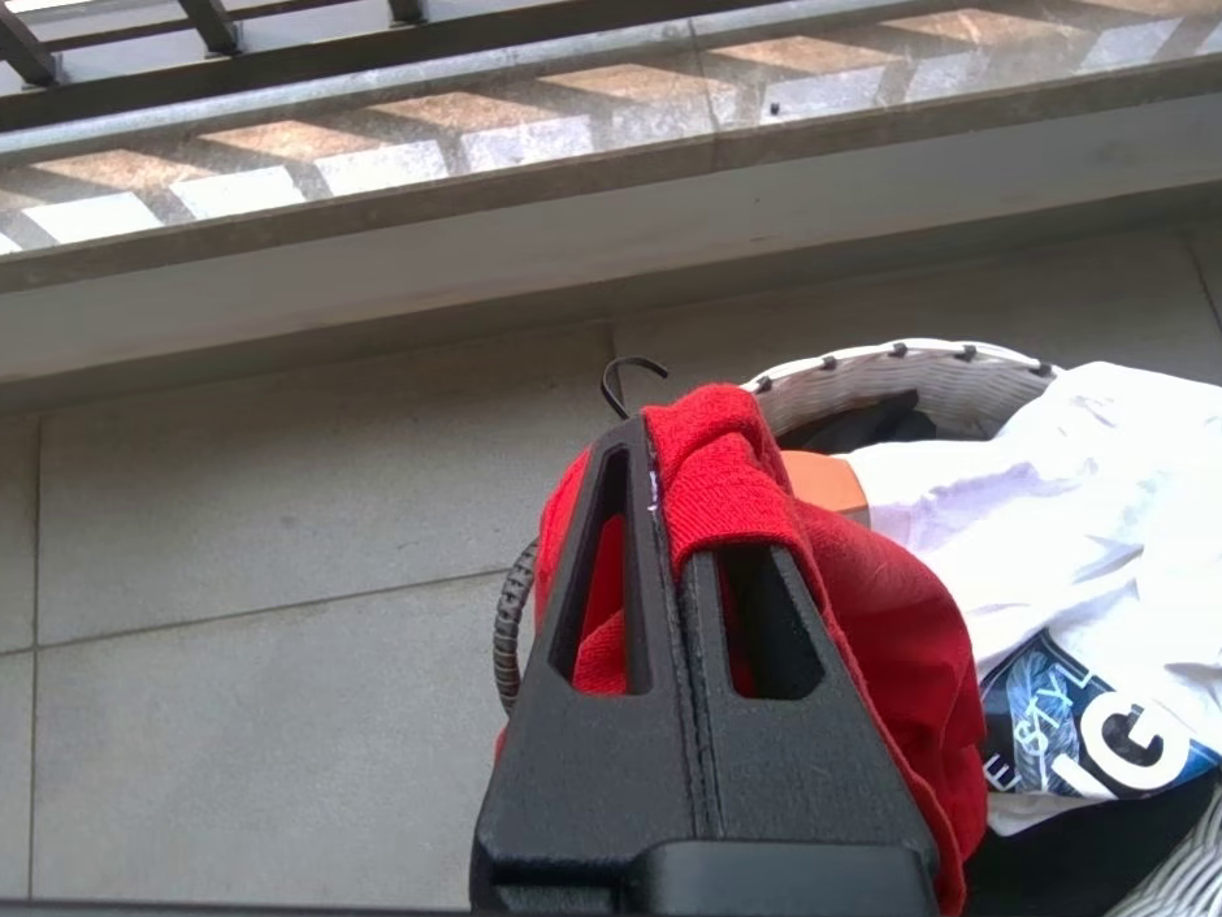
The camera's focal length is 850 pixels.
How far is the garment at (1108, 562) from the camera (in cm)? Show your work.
Physical span ≈ 20.5 cm
Edge pixels: (1044, 395), (1191, 775)
Apparent span = √((1191 − 1044)² + (775 − 395)²) = 407 px
Distance from the camera = focal length × physical span ÷ apparent span = 850 × 20.5 ÷ 407 = 42.8 cm
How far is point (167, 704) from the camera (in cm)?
81.6
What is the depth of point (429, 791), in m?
0.781
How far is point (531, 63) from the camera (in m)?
0.629
